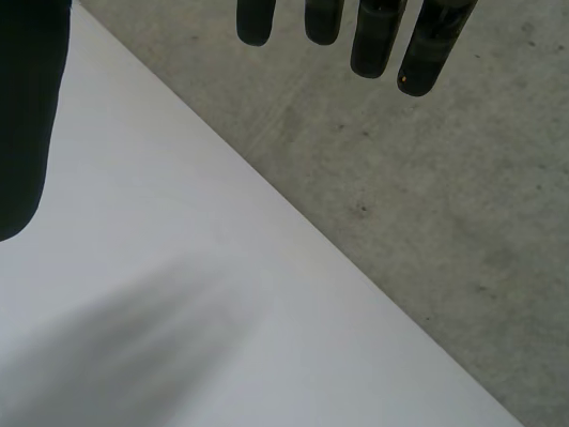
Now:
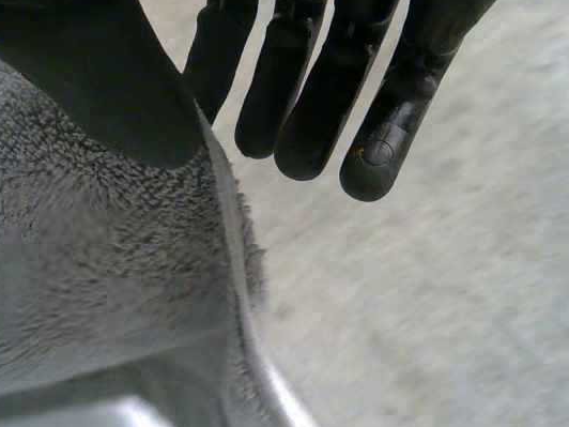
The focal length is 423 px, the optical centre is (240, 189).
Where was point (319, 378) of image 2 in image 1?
[404, 267]
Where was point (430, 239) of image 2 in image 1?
[511, 113]
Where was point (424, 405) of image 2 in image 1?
[515, 279]
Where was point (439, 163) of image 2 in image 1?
[516, 29]
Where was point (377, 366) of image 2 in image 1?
[463, 249]
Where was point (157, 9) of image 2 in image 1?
out of view
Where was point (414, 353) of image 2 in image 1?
[501, 232]
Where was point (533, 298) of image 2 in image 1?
out of view
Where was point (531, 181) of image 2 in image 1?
out of view
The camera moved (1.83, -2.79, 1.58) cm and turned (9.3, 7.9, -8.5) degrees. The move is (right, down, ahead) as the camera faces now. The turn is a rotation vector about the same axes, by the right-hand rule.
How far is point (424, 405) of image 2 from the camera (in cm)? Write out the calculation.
In image 1: (515, 279)
Lens distortion: small
Corrected for the turn = (515, 279) rotated by (-9.3, -7.9, 8.5) degrees = (430, 380)
Parallax in y = 380 − 405 = -25 px
Pixels from centre = 380 − 189 = 191 px
Depth = (focal length × move down − pixels from centre × move ahead) ÷ parallax = (423 × (-2.79) − 191 × 1.58) ÷ (-25) = (-1180.17 − 301.78) ÷ (-25) = -1481.95 ÷ (-25) = 59.3 cm
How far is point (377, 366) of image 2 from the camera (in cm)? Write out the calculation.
In image 1: (463, 249)
Lens distortion: small
Corrected for the turn = (463, 249) rotated by (-9.3, -7.9, 8.5) degrees = (385, 343)
Parallax in y = 343 − 366 = -23 px
Pixels from centre = 343 − 189 = 154 px
Depth = (focal length × move down − pixels from centre × move ahead) ÷ parallax = (423 × (-2.79) − 154 × 1.58) ÷ (-23) = (-1180.17 − 243.32) ÷ (-23) = -1423.49 ÷ (-23) = 61.9 cm
